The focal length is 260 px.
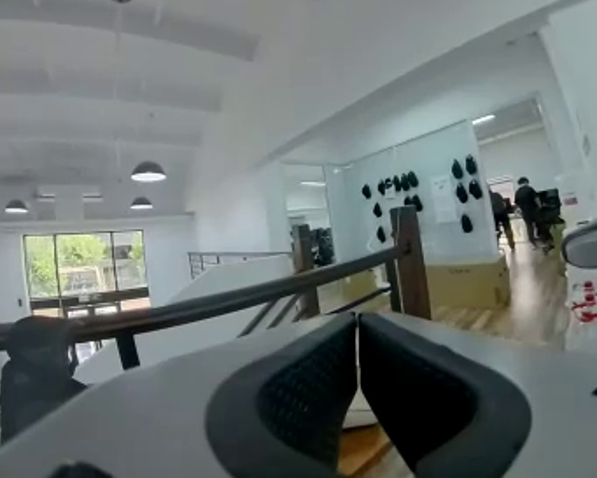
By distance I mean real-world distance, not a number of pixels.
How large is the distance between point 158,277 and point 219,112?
4502 mm

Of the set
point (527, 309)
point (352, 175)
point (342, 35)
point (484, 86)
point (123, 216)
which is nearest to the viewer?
point (342, 35)

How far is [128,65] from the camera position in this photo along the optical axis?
302.2 centimetres

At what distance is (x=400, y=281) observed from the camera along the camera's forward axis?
66.56 inches

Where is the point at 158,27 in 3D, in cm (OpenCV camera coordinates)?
(-181.4, -238.5, 244.3)

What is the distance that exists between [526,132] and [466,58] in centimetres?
493.5

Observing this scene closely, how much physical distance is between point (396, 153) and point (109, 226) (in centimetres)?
646.0

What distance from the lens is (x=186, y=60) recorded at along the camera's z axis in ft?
10.365

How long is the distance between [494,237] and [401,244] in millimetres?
2004

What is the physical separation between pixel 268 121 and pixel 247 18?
1319 millimetres

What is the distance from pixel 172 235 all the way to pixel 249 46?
5.107m

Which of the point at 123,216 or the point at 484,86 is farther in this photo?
the point at 123,216

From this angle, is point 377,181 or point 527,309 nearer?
point 527,309

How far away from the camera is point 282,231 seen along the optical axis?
12.887ft

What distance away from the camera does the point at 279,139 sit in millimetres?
2823

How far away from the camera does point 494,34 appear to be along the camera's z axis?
92.7 cm

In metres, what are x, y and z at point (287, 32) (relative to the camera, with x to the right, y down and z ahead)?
(-0.217, -2.321, 2.471)

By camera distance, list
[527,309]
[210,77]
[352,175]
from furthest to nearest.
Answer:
1. [352,175]
2. [210,77]
3. [527,309]

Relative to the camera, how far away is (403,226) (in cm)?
171.4

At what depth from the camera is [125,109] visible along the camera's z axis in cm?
390.9

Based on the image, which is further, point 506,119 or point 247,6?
point 506,119

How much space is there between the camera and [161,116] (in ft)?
14.480

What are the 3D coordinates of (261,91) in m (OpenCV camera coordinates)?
(-0.530, -1.841, 3.066)
